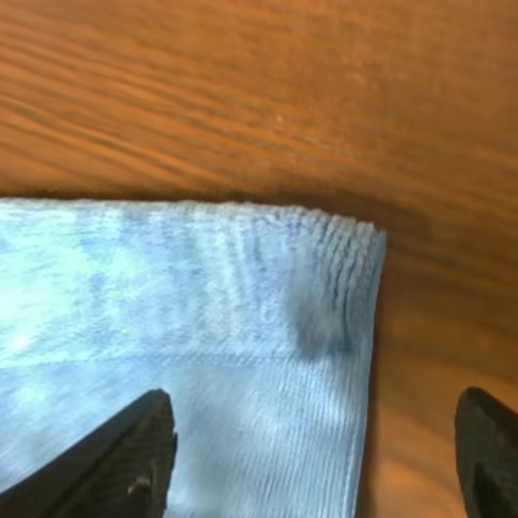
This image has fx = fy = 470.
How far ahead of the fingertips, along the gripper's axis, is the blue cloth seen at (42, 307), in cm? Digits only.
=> 7.2
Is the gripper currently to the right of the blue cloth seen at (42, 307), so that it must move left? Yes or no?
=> Yes
